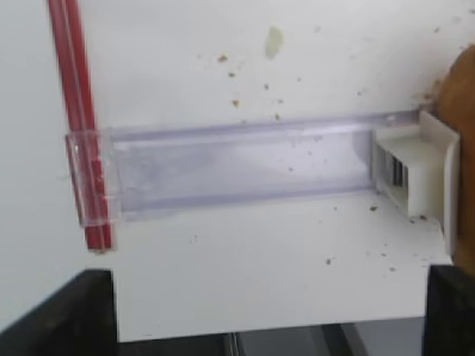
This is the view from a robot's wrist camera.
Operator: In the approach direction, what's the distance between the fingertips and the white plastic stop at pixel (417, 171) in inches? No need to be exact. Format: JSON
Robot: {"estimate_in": 3}
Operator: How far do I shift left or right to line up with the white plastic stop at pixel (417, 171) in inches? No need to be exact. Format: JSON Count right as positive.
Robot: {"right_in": 2}
